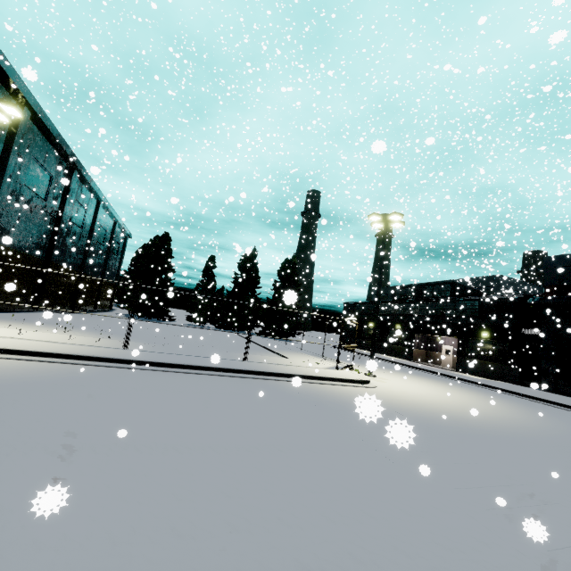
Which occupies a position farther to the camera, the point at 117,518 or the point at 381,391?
the point at 381,391

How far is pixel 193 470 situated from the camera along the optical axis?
4.46 m

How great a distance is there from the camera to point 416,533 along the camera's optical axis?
3746 millimetres

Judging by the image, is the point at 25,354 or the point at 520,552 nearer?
the point at 520,552

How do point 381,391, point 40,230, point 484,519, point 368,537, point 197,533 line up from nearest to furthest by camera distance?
point 197,533
point 368,537
point 484,519
point 381,391
point 40,230

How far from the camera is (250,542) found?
3.19 m

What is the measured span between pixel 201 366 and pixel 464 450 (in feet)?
30.2

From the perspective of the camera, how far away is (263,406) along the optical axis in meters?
8.34

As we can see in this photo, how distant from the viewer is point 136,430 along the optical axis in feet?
18.2

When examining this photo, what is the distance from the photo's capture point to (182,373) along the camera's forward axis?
1107 cm

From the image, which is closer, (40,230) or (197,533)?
(197,533)

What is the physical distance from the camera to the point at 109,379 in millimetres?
8773

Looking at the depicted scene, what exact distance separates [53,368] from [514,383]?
31654mm

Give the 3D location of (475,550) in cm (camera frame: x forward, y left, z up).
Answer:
(360, -239, -334)

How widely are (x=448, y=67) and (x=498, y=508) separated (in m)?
8.88

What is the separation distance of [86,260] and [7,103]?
30.4m

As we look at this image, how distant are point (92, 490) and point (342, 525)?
3.25 meters

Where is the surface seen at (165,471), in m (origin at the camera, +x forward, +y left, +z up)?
(4.32, 1.81, -2.81)

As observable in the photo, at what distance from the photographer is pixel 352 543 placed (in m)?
3.40

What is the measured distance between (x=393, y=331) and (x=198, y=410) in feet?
121

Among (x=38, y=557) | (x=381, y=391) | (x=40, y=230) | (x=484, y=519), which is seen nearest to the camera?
(x=38, y=557)

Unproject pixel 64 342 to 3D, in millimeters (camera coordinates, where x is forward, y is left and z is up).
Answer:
(12562, 9716, -2493)

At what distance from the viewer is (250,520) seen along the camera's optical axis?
11.6 ft
